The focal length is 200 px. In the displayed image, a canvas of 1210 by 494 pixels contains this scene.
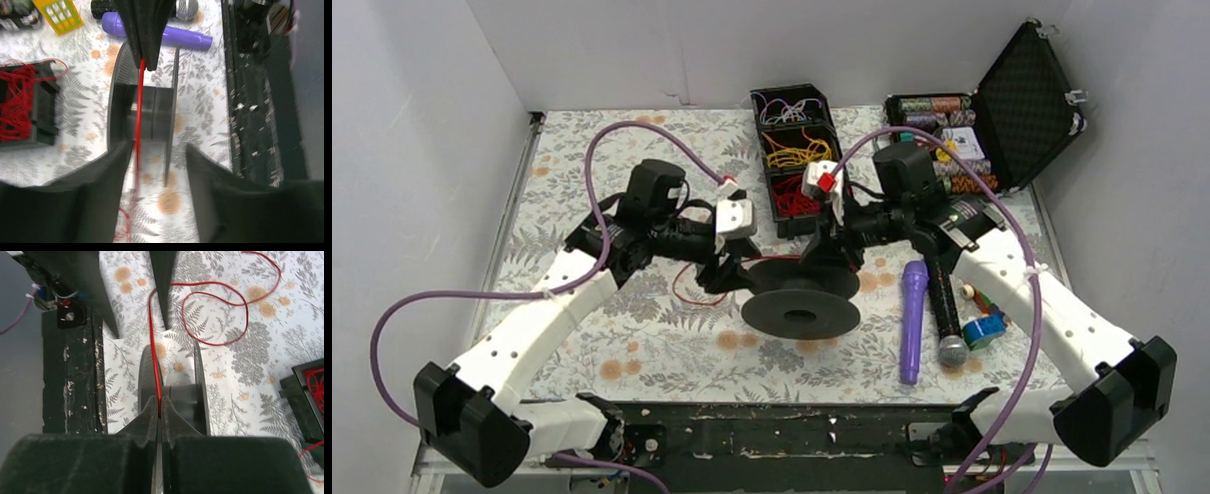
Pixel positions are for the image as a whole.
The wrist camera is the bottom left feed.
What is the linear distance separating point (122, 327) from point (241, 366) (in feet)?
0.855

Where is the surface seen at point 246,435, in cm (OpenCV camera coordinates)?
(15.7, 11.3, 36.6)

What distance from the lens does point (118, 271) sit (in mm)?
471

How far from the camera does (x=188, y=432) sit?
8.0 centimetres

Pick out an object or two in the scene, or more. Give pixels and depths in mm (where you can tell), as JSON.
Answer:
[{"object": "cable", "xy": [151, 327]}, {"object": "spool", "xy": [176, 398], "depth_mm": 262}]

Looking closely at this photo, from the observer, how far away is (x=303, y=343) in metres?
0.373

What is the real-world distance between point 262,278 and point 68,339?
1.455 ft

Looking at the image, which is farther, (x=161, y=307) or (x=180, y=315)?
(x=180, y=315)

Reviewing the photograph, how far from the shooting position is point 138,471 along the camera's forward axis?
0.168 ft

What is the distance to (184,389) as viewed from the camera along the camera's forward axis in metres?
0.272

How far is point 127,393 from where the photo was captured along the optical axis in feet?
1.318

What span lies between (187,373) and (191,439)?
0.361 meters

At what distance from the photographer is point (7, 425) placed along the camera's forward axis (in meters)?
0.425

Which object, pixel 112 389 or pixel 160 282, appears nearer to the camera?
pixel 160 282

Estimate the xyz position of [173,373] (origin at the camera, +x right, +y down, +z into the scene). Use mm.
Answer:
(23, -2, 397)

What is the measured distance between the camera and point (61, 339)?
0.454 meters

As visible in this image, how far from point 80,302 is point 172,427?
467 millimetres

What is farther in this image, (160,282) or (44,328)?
(44,328)
